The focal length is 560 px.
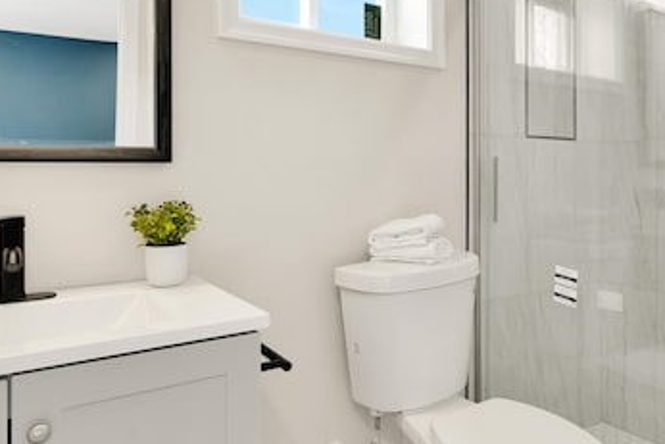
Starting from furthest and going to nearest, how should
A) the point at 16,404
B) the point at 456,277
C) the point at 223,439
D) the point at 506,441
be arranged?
the point at 456,277 → the point at 506,441 → the point at 223,439 → the point at 16,404

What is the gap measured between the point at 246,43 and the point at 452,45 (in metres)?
0.77

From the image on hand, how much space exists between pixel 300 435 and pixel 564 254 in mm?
995

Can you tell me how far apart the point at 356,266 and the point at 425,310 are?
0.79ft

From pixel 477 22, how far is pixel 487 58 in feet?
0.47

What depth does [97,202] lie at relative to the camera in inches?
55.2

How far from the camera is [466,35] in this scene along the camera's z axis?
6.46 ft

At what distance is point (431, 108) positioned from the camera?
190 centimetres

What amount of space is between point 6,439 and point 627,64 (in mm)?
1690

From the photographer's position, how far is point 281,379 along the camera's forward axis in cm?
169

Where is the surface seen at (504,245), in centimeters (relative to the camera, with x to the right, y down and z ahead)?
(62, 8, 197)

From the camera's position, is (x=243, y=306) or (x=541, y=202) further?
(x=541, y=202)

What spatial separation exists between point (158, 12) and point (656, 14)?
133 centimetres

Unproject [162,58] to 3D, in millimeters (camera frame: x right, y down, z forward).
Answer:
(-418, -412, 1412)

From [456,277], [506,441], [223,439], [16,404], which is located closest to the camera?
[16,404]

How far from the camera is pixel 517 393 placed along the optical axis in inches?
78.2

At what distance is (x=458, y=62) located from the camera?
1.95 m

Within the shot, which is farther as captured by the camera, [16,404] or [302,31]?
[302,31]

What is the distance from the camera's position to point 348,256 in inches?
69.2

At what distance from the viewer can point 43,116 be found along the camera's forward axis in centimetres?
132

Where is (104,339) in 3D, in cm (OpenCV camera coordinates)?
(-37, 19, 97)

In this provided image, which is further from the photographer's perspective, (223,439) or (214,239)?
(214,239)

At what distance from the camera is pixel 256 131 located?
62.4 inches
